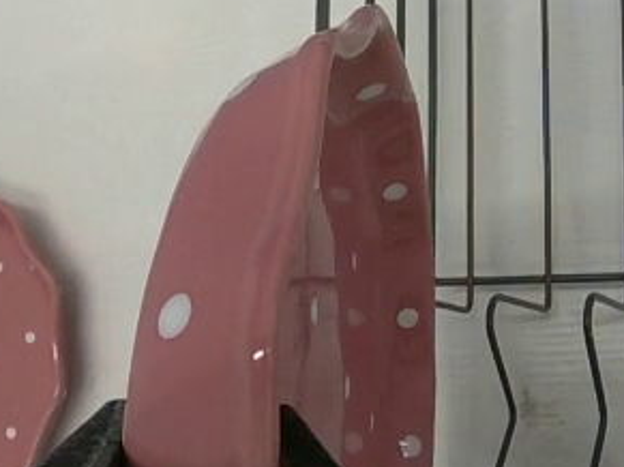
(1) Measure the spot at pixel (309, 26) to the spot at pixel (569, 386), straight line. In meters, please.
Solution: 0.204 meters.
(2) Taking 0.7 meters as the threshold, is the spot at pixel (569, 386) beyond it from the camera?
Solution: No.
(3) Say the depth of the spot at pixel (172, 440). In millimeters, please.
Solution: 103 millimeters.
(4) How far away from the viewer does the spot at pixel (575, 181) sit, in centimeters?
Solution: 36.1 centimeters.
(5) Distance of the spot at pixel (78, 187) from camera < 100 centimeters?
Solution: Yes.
